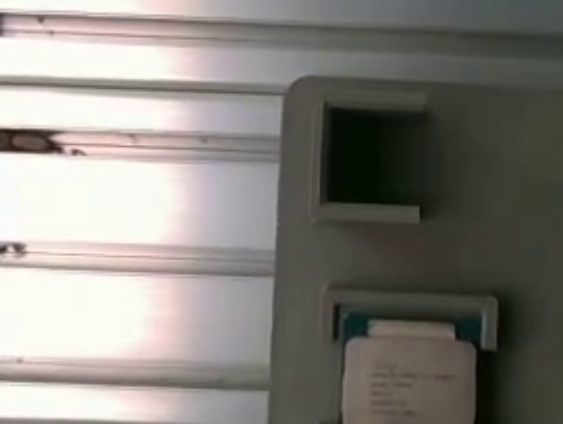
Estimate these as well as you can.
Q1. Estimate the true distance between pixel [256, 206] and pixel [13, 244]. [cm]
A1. approx 8.6 centimeters

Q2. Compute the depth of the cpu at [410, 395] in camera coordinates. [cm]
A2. About 26.3 centimeters.

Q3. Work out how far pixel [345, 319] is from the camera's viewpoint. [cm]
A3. 26.8 centimeters or so.

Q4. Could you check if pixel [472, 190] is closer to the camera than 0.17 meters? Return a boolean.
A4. False

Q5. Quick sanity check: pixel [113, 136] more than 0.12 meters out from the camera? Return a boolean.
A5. True

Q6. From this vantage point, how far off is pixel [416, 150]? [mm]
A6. It's roughly 274 millimeters from the lens.

